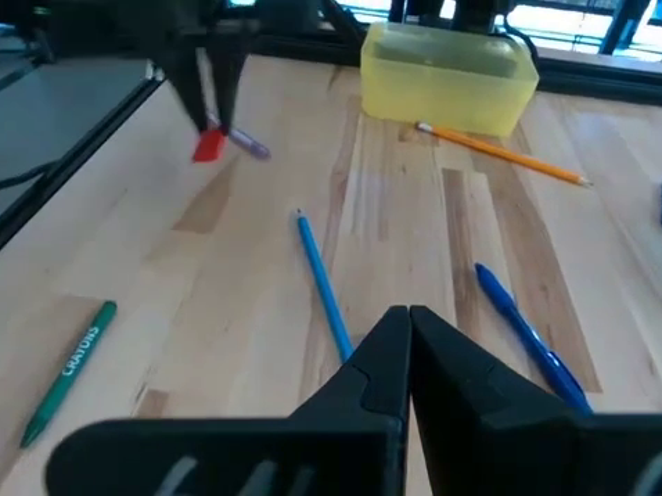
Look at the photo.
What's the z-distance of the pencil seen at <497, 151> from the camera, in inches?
18.1 in

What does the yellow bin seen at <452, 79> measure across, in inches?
6.9 in

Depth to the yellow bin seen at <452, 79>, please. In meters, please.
0.452 m

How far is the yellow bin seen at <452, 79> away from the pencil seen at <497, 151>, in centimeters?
8.6 cm

